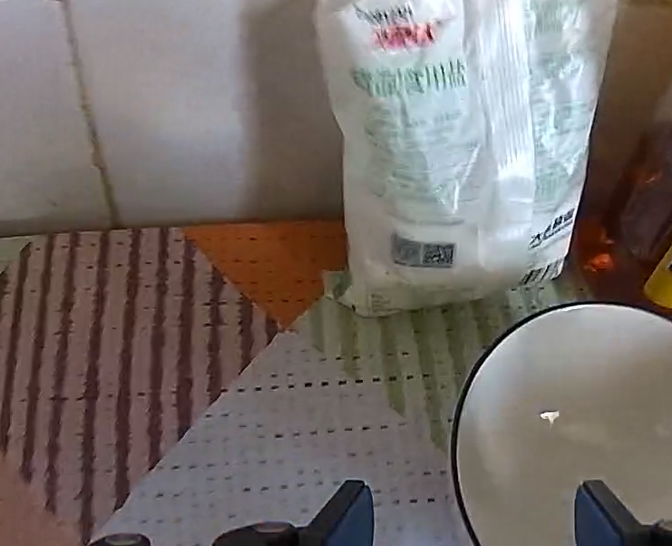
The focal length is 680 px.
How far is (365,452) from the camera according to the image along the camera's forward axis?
0.828 ft

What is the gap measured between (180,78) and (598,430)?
20.4cm

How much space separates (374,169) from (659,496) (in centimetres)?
15.4

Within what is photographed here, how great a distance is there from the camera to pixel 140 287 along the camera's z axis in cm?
29.0

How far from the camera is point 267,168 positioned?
0.292 meters

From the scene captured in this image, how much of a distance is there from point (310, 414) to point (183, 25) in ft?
0.506

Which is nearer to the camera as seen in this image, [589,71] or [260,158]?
[589,71]

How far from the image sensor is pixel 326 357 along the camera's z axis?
0.275 meters

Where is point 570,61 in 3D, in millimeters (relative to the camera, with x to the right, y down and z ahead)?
(80, -76, 221)

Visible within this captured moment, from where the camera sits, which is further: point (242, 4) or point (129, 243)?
point (129, 243)

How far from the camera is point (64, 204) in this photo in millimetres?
298

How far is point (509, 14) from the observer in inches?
8.16

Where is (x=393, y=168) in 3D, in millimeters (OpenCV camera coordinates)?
(18, -35, 223)

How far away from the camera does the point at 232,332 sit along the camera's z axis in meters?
0.281

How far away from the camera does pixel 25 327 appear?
27.6cm

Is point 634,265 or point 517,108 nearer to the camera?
point 517,108

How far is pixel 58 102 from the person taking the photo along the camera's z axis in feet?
0.826

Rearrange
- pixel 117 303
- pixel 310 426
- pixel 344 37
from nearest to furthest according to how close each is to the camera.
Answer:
pixel 344 37
pixel 310 426
pixel 117 303

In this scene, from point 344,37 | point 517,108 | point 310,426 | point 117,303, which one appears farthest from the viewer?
point 117,303

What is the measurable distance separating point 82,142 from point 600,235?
228 millimetres

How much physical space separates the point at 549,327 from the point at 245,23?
15.2 centimetres

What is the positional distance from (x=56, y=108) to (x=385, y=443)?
0.188 m

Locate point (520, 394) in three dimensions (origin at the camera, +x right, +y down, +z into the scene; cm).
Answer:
(6.0, 4.0, 21.5)
